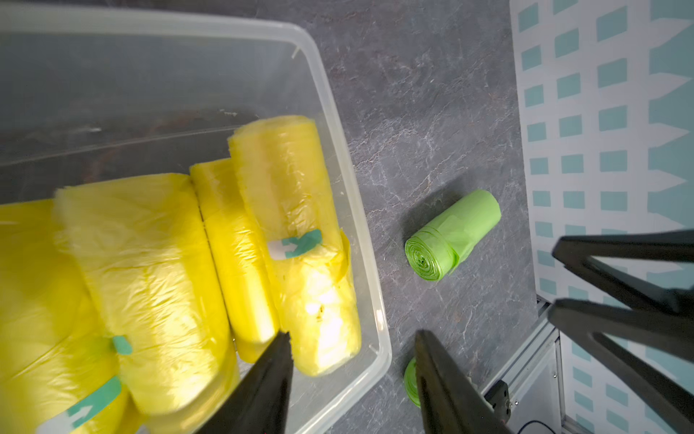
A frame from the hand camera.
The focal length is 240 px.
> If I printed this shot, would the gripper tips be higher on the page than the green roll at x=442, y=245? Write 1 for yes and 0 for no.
0
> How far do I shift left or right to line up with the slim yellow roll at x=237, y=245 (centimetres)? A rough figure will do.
Left 7 centimeters
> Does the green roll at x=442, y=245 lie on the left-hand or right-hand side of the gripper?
Right
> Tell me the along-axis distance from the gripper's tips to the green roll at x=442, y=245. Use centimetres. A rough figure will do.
15 centimeters
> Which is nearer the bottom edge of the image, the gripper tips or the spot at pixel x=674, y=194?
The gripper tips
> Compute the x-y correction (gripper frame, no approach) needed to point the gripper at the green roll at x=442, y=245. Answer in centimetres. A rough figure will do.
Right 10 centimeters, then down 5 centimeters
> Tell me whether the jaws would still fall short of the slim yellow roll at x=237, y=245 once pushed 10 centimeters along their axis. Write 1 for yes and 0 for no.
0
